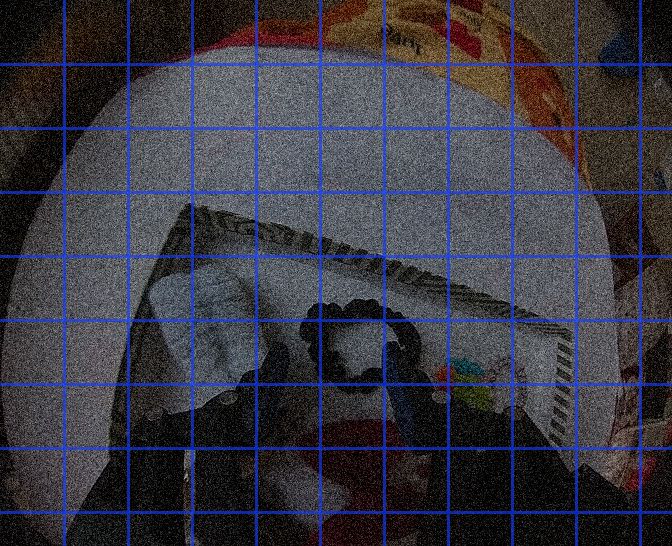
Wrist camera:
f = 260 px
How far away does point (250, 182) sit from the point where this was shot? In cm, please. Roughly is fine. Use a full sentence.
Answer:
Seen from the camera, point (250, 182) lies at a depth of 18cm.
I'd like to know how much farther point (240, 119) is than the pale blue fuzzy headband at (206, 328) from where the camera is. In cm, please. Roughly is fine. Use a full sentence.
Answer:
Along the optical axis, point (240, 119) is offset behind the pale blue fuzzy headband at (206, 328) by 7cm.
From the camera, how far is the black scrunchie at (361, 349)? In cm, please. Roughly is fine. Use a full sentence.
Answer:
The black scrunchie at (361, 349) appears at a camera distance of 16cm.
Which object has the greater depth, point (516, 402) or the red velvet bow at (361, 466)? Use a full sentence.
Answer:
Of point (516, 402) and the red velvet bow at (361, 466), the camera is farther from point (516, 402).
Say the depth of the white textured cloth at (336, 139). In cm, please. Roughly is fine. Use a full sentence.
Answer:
From the viewpoint of this photo, the white textured cloth at (336, 139) is 18cm away.
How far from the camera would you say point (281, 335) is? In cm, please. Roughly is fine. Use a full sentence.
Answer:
The camera is separated from point (281, 335) by 15cm.
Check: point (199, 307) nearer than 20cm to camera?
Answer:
yes
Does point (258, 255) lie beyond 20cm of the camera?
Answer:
no
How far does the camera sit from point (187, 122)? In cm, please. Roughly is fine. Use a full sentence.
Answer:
Point (187, 122) has a depth from the camera of 17cm.
